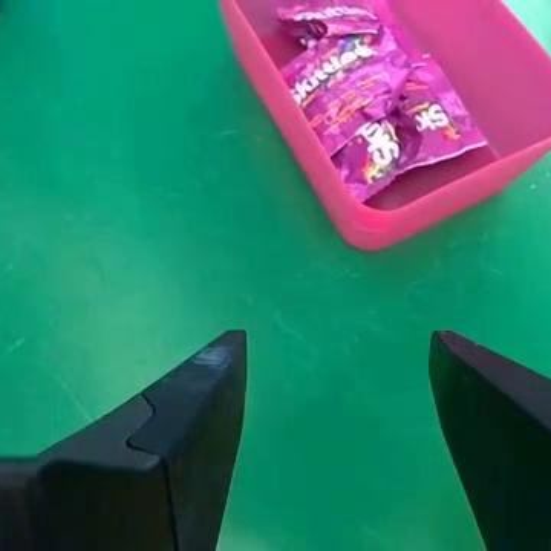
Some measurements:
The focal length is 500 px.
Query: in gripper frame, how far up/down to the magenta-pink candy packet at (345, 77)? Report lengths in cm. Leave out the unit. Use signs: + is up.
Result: 6.1
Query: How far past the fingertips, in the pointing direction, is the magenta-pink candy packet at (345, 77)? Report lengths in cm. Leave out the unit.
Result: 19.8
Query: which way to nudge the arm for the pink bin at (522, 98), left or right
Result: right
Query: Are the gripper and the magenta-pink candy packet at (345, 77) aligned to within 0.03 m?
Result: No.
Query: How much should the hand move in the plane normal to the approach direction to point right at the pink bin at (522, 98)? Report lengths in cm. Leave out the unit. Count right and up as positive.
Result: (10.4, 5.0)
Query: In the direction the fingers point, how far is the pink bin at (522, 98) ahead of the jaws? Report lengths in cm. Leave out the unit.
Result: 17.9
